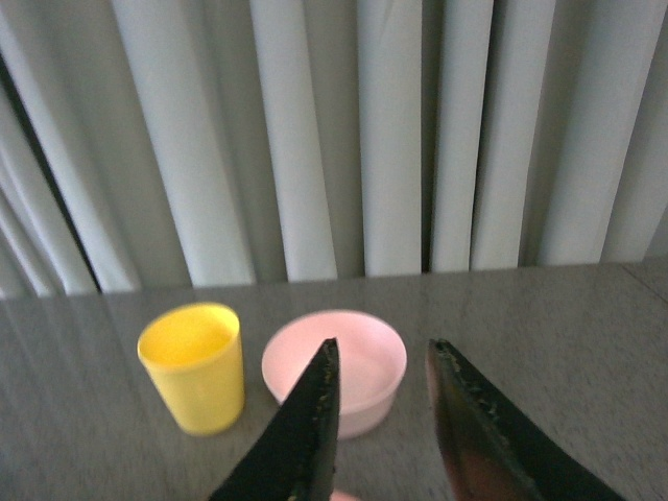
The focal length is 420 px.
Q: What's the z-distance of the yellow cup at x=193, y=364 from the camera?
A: 0.298 m
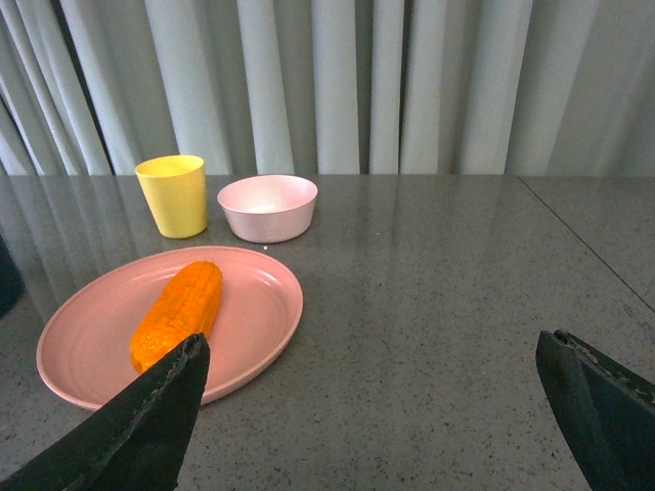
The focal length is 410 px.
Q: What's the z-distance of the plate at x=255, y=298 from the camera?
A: 0.378 m
